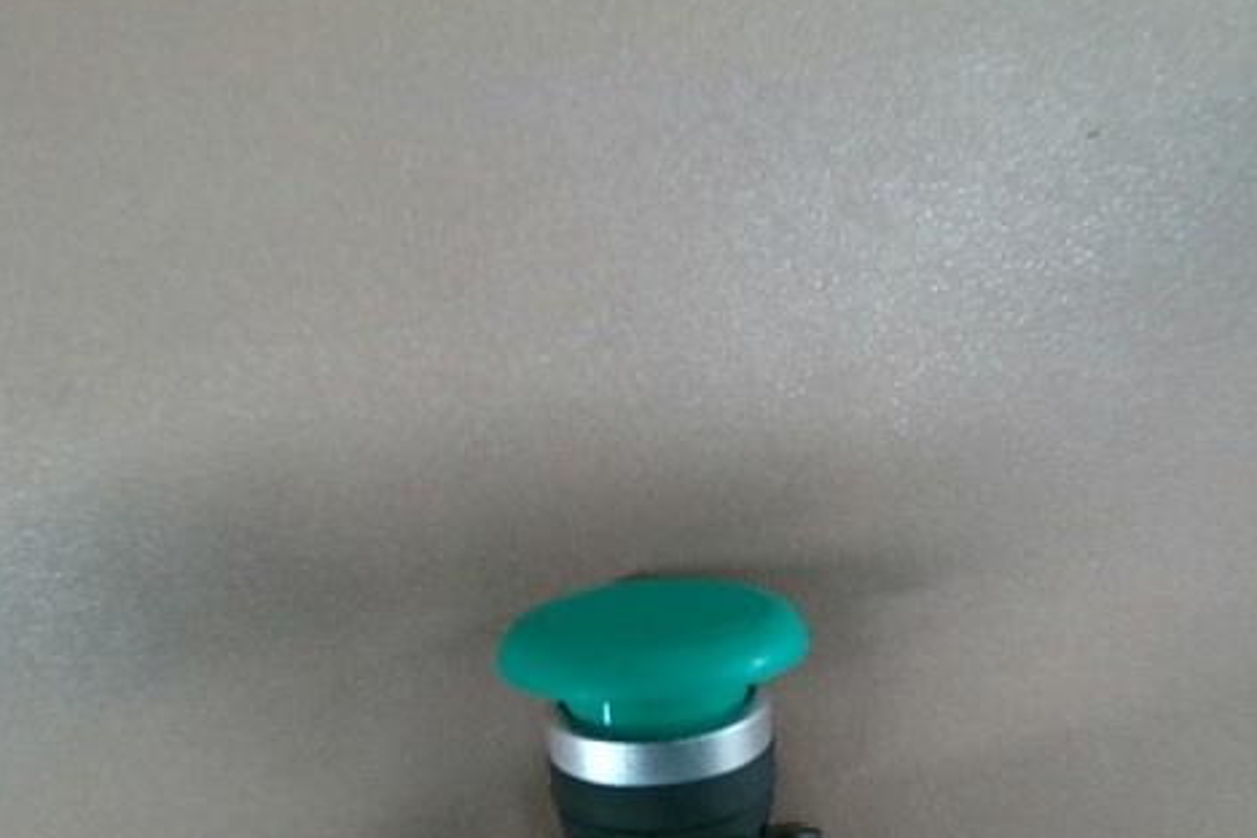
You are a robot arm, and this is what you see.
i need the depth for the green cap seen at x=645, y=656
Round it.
Approximately 13cm.
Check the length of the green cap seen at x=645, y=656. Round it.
Approximately 4cm.
